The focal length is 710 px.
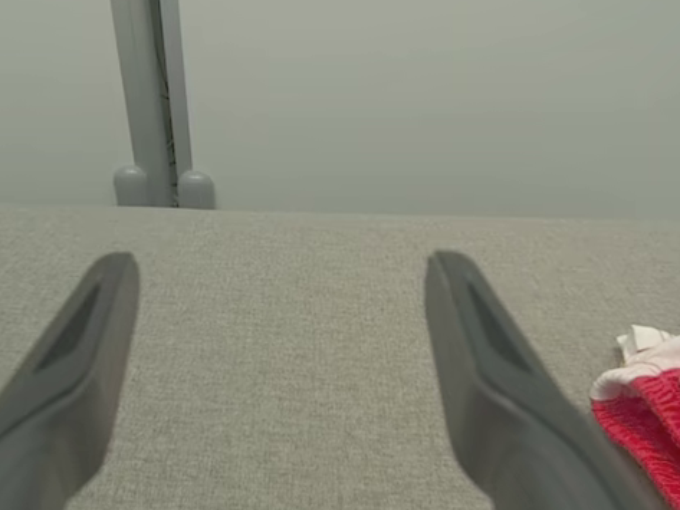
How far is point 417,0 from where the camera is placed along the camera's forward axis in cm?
65.5

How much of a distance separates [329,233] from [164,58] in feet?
1.291

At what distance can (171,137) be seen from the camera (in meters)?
0.765

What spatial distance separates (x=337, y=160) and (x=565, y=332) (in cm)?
43.8

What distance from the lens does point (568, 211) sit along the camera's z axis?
77.1cm

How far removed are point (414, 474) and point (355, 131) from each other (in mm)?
505

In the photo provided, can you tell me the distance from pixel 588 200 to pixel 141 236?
517mm

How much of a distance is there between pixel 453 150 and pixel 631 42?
0.621ft

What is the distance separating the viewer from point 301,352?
1.058 feet

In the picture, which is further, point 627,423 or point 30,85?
point 30,85

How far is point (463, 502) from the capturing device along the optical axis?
0.260 meters

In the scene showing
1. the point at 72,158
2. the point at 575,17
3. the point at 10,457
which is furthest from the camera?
the point at 72,158

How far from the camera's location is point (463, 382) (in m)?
0.090

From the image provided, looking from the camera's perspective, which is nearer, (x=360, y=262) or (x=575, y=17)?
(x=360, y=262)

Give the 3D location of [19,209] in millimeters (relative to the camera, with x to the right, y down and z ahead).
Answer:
(-209, -30, 438)

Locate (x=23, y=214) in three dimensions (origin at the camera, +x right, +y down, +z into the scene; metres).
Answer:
(-0.202, -0.026, 0.430)

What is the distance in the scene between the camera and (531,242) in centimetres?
42.4

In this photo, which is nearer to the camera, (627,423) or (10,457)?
(10,457)

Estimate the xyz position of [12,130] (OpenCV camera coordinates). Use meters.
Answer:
(-0.365, -0.139, 0.744)

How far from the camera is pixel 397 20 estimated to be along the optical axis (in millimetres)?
665

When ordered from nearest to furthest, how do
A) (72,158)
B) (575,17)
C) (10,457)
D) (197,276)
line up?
(10,457)
(197,276)
(575,17)
(72,158)

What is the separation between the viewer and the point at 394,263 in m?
0.394

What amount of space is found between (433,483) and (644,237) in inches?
9.64
